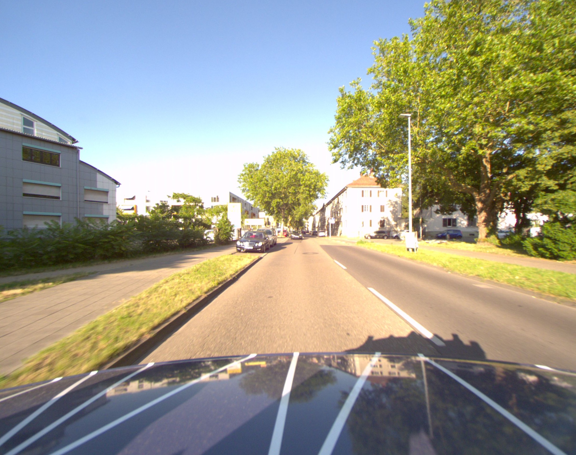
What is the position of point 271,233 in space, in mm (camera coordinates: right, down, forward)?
(-1412, 507, 21678)

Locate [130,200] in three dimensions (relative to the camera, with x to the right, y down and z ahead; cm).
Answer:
(-4586, -803, 7279)

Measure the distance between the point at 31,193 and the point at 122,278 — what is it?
25940mm

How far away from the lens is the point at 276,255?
15.3m

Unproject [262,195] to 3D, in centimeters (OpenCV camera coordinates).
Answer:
(-417, -537, 4068)

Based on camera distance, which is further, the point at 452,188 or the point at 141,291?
the point at 452,188

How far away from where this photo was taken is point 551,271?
29.3 ft

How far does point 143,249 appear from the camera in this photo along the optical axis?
13303mm

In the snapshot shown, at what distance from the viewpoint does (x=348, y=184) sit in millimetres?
45796

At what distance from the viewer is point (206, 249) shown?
17263 mm

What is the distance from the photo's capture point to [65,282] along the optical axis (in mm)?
7168

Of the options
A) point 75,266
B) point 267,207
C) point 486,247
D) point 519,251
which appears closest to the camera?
point 75,266

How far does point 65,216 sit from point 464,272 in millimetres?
34887

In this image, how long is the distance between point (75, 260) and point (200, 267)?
16.9ft

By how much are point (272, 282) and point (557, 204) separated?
520 inches

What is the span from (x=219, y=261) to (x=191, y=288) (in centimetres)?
518

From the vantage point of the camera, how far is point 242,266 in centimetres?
1014

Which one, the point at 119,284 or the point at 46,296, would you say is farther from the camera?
the point at 119,284

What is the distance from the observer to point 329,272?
29.6ft

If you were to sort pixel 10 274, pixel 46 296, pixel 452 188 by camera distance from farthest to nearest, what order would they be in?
pixel 452 188 > pixel 10 274 > pixel 46 296

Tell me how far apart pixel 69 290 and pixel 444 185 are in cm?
2453

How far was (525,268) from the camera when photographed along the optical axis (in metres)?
9.67
